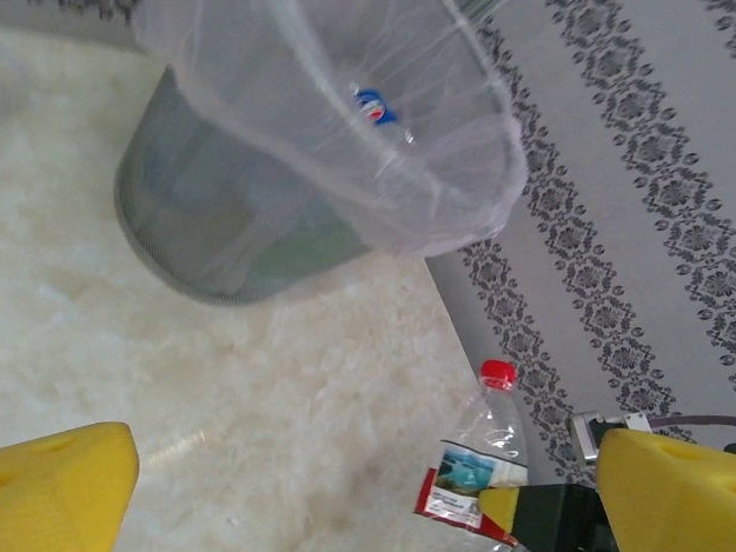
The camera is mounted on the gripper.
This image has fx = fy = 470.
what is distance of pixel <556, 230> to the camera
25.8 in
Roughly how far is pixel <515, 320> from pixel <209, 385> in the actual scene?
18.7 in
How far does pixel <375, 259> sit from pixel <556, 230>?
10.2 in
camera to pixel <375, 259> longer than camera to pixel <490, 438>?
yes
Check whether the distance from the camera to pixel <515, 320> is below 10 in.
no
How far off is pixel <725, 255> from whoever took this picture?
21.2 in
Compute the depth difference, pixel <700, 353> minus pixel <209, 385>.
5.8 in
